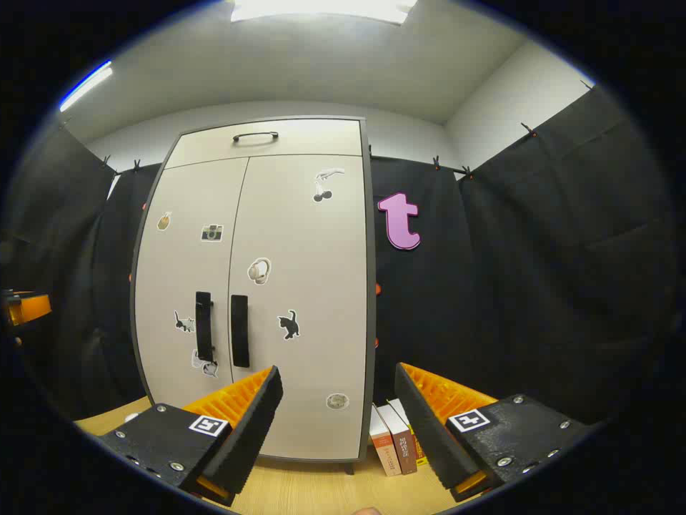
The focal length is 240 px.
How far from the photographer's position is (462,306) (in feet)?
2.74

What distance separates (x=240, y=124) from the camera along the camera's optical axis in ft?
1.67

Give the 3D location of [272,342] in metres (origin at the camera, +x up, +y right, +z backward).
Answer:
(-0.175, -0.127, -0.376)

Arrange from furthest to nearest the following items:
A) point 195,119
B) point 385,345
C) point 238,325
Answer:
point 195,119 → point 385,345 → point 238,325

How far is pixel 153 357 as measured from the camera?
13.94 inches

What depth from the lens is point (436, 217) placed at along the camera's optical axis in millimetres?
942

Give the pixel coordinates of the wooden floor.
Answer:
(305, 493)

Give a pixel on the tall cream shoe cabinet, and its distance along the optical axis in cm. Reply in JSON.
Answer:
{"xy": [254, 285], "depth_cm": 39.9}

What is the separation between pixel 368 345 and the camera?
0.38 meters

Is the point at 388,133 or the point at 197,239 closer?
the point at 197,239

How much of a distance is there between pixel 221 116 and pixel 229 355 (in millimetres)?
2316

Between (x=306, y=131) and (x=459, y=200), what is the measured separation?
2.653ft

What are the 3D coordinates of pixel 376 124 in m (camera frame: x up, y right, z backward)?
(1.488, 0.339, -1.881)

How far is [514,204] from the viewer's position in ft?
2.52

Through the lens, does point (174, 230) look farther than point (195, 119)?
No

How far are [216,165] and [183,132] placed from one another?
304 millimetres

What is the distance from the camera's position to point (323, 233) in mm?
432

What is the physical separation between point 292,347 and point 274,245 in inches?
8.58

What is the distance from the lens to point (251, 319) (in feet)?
1.26
